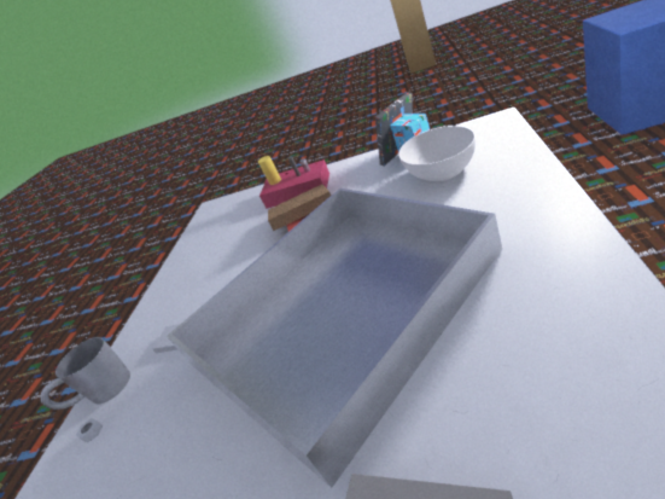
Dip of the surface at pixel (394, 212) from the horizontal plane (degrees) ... 90 deg
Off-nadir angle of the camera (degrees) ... 57 deg
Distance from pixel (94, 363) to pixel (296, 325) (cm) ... 29.6cm
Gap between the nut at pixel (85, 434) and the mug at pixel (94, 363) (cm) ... 3.4cm
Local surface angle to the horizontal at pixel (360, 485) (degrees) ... 0 deg
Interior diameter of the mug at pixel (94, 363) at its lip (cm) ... 6.9cm
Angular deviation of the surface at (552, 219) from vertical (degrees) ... 90 deg
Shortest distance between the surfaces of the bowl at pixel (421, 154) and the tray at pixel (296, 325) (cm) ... 10.5cm
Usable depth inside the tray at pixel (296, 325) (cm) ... 6.0cm
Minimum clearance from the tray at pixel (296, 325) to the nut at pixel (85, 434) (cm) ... 13.7cm
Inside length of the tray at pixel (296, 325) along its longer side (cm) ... 37.8cm
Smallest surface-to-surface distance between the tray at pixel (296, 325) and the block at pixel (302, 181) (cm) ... 14.9cm
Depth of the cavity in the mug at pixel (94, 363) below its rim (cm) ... 7.3cm
